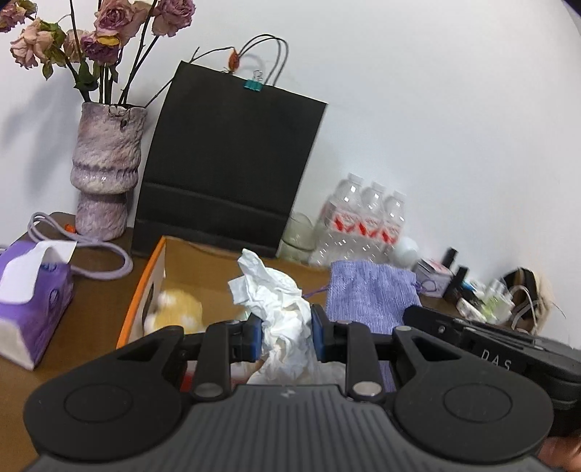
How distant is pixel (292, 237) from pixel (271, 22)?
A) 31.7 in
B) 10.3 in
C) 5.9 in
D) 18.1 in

D)

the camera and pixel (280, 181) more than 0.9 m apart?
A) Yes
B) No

B)

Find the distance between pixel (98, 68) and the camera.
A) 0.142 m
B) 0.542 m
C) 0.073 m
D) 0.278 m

D)

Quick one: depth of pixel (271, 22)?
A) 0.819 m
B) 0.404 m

B)

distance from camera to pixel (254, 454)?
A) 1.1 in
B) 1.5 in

B)

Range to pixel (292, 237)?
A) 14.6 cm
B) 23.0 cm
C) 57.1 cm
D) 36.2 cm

C)

